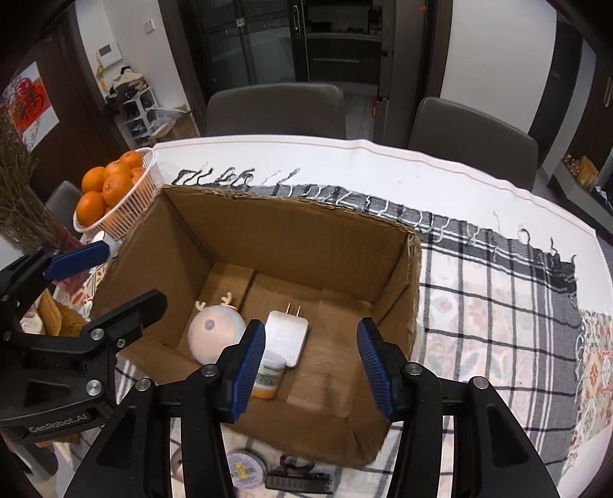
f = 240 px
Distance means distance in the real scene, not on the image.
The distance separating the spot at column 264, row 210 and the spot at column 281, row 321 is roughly 12cm.
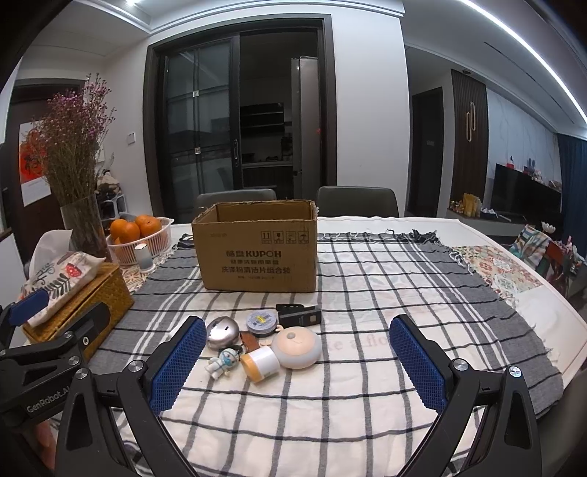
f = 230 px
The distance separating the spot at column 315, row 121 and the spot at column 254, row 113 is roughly 209cm.
